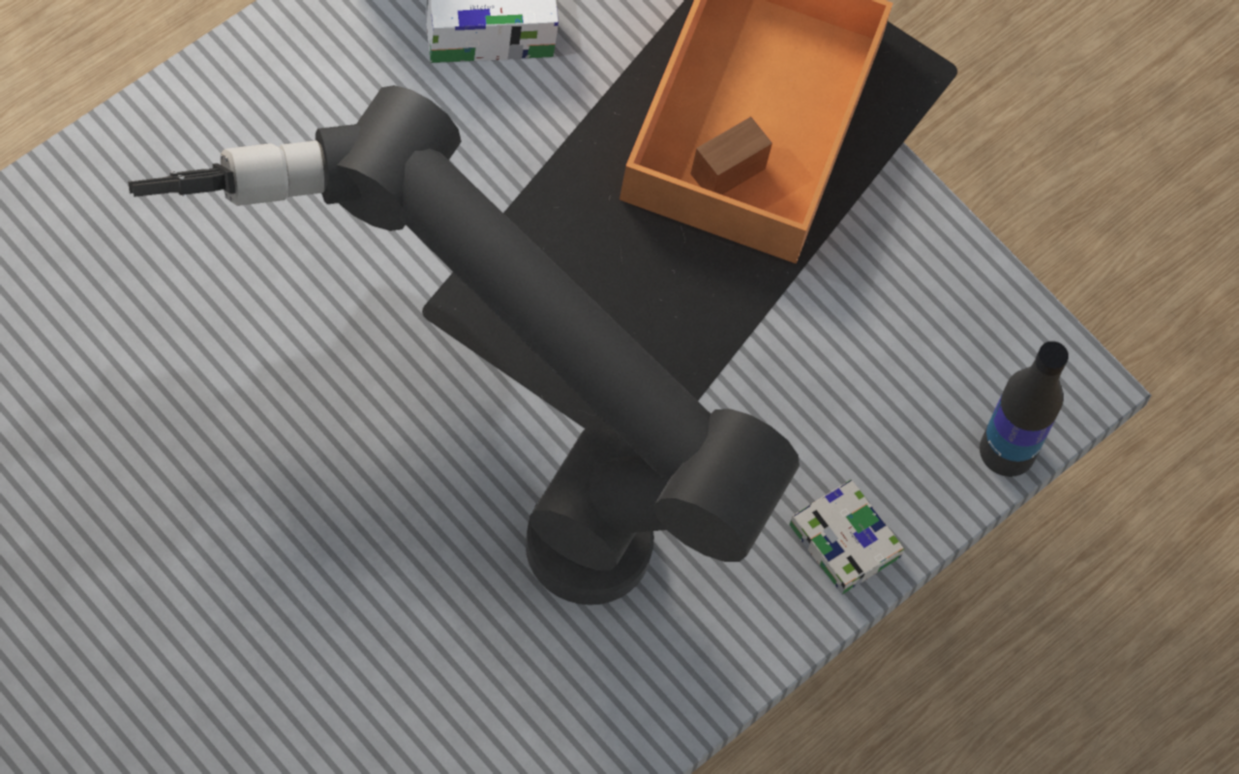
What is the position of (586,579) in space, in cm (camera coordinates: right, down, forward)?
(-3.3, 19.2, 342.4)

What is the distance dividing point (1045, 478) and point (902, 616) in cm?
68.8

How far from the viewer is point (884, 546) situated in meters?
3.480

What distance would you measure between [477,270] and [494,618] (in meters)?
0.373

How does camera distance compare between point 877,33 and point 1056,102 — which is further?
point 1056,102

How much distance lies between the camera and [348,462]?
349.1 centimetres

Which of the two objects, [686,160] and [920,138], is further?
[920,138]

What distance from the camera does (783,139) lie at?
3.696 meters

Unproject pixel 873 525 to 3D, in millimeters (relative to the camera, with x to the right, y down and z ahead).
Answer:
(259, 141, 3488)

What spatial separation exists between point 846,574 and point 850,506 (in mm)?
75

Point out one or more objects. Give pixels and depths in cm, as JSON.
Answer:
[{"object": "box", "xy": [846, 536], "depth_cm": 348.0}, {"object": "block", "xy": [731, 157], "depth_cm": 361.5}]

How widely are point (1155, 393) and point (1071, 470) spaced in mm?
161

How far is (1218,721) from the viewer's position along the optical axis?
4.193m

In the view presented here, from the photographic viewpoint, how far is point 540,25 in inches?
143.80

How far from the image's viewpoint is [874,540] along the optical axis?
348.2cm

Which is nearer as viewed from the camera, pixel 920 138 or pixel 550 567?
pixel 550 567

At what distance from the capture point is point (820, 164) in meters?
3.687

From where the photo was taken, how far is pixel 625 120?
3691 mm
